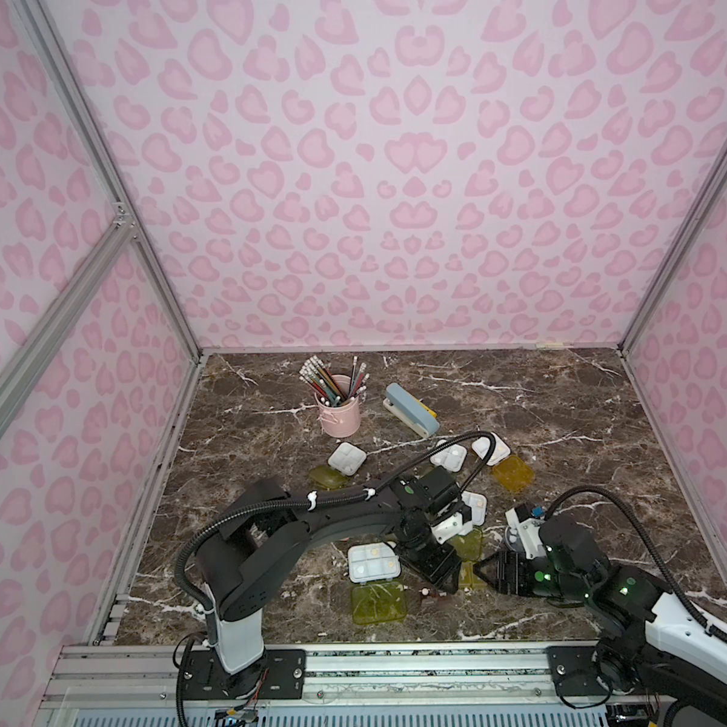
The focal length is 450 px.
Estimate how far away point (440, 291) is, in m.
1.140
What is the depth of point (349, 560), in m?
0.867
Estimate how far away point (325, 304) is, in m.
1.166
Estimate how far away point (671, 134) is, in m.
0.861
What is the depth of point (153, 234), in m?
1.013
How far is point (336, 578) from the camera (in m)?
0.854
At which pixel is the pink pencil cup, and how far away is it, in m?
(340, 412), 0.988 m
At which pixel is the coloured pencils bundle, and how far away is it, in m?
(332, 392), 1.021 m
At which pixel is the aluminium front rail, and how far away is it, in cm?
(483, 686), 73.9 cm
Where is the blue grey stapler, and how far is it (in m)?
(407, 406), 1.052 m
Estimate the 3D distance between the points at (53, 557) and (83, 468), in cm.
15.7
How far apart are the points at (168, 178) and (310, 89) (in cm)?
34.1
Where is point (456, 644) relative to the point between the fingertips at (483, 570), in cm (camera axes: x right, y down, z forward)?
-5.1, 12.0, -2.1
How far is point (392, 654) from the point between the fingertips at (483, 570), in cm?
21.1
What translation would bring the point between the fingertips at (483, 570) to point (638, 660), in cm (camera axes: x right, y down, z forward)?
17.9, 5.4, -17.5
